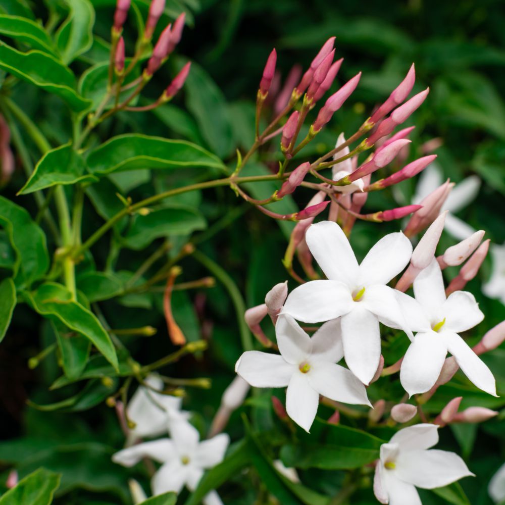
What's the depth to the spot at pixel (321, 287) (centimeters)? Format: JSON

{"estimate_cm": 13.3}

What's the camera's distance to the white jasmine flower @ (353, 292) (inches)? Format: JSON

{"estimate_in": 5.4}

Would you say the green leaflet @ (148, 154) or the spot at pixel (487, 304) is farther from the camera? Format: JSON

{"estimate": "spot at pixel (487, 304)"}

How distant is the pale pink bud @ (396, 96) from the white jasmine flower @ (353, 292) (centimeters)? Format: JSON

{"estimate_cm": 3.1}

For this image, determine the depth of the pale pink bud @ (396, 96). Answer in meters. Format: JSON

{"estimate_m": 0.140}

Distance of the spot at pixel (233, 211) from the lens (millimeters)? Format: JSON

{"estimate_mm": 204}

